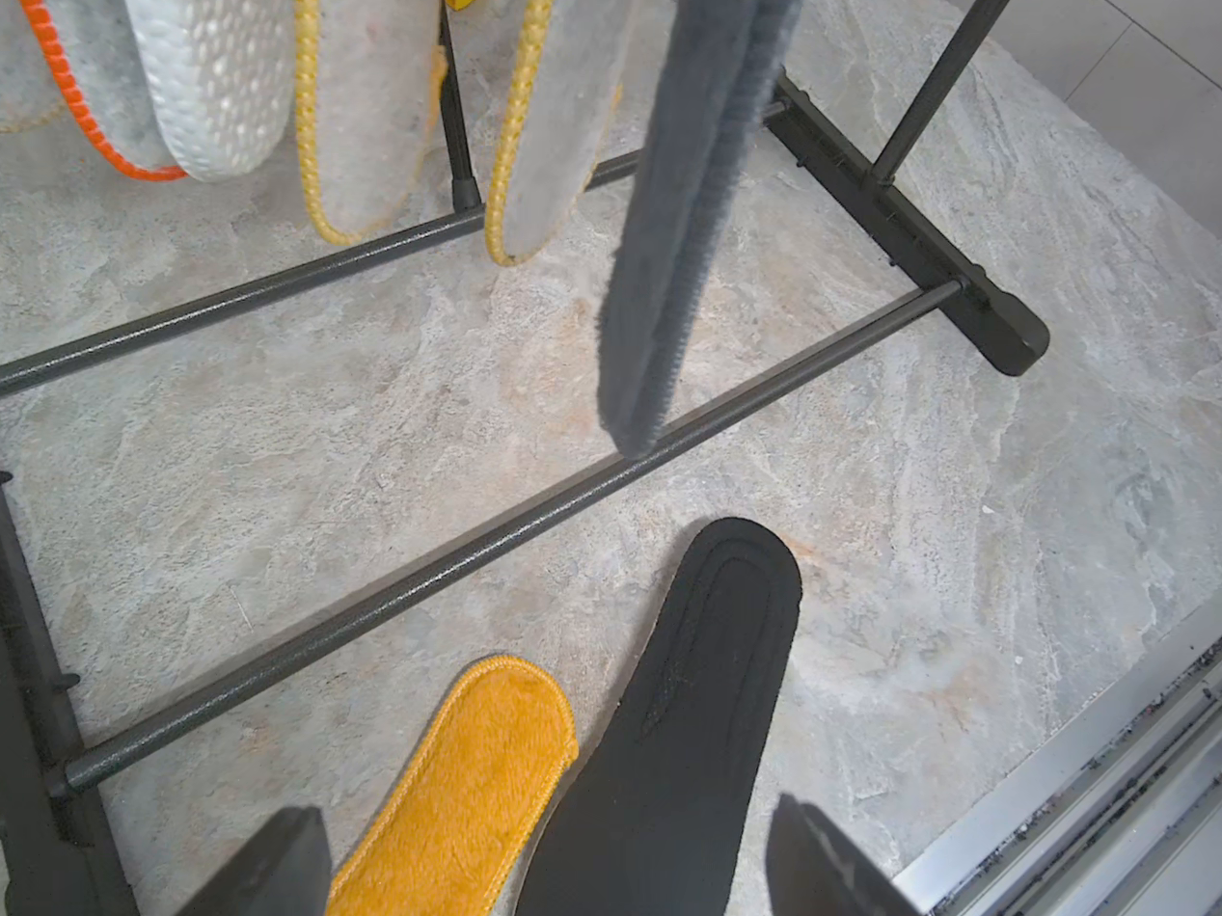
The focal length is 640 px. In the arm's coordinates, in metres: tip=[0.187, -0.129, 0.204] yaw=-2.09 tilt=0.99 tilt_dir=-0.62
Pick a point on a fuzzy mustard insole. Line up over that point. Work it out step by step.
Fuzzy mustard insole: pixel (426, 871)
Going straight down, the gripper lands at: (479, 840)
Gap right in the picture ≈ -0.021 m
Gap up in the picture ≈ -0.010 m
Picture right, in the arm's axes = (cos(yaw), sin(yaw)) = (cos(-2.09), sin(-2.09)) = (-0.496, -0.868)
Picture up, in the arm's axes = (-sin(yaw), cos(yaw)) = (0.868, -0.496)
Move = gap right × picture right + gap up × picture up = -0.021 × (-0.496, -0.868) + (-0.010) × (0.868, -0.496) = (0.002, 0.023) m
Target = tip + move = (0.187, -0.129) + (0.002, 0.023) = (0.189, -0.106) m
Distance to move = √(0.002² + 0.023²) = 0.023 m
Lined up before the move (within 0.02 m)? 0.023 ≥ 0.02, so no
